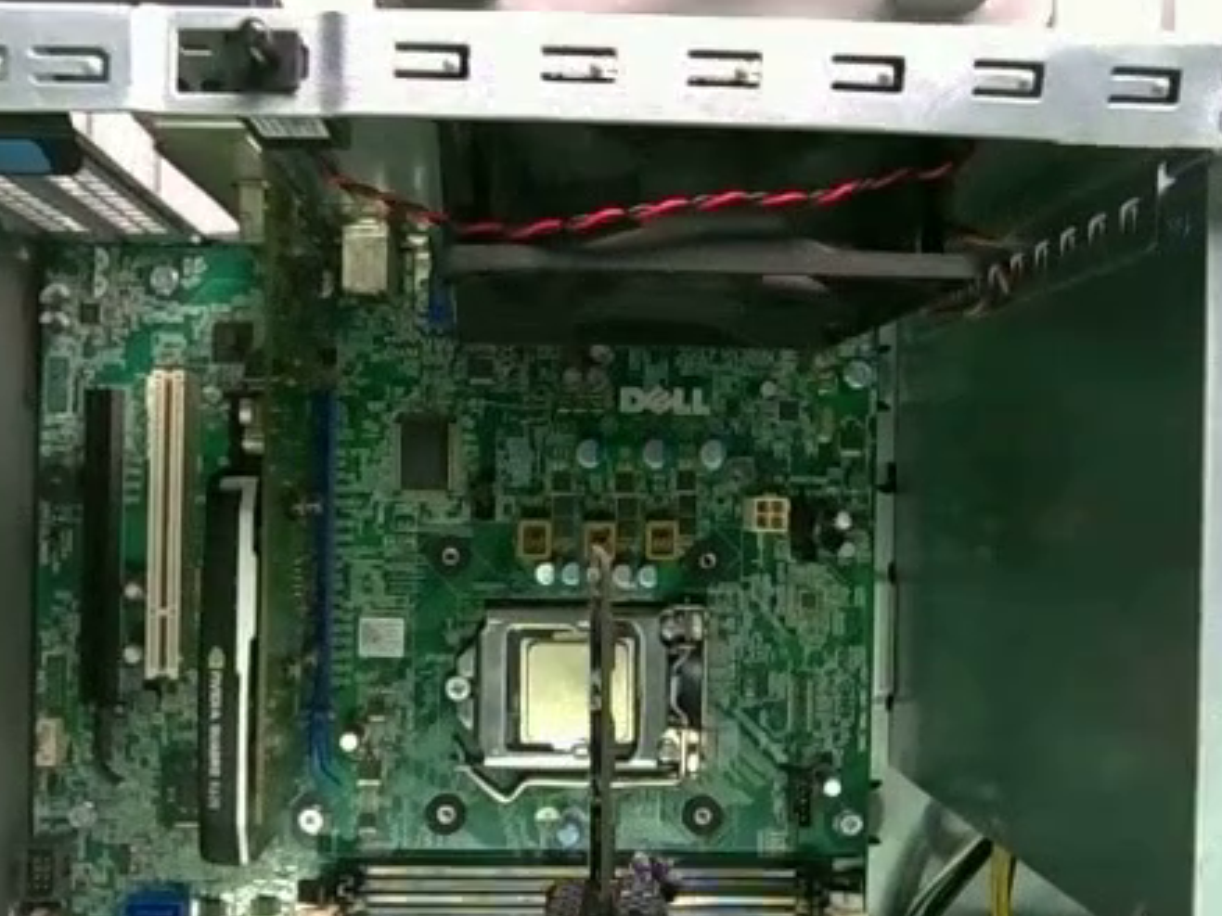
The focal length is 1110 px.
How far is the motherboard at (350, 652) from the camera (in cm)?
32.3
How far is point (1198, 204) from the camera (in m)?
0.187
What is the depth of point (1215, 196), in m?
0.184
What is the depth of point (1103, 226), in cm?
21.6
